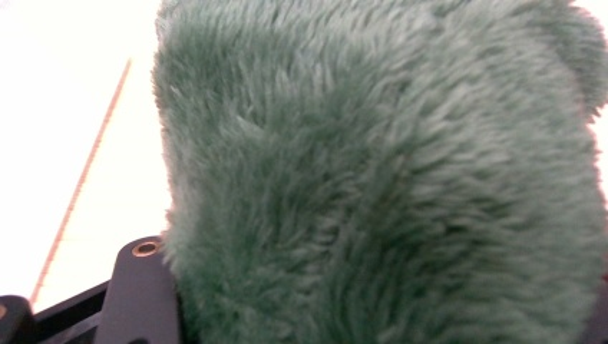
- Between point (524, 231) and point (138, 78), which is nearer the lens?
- point (524, 231)
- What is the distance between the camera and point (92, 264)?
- about 6.6 inches
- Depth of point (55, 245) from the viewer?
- about 6.9 inches
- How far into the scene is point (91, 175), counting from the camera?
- about 7.5 inches
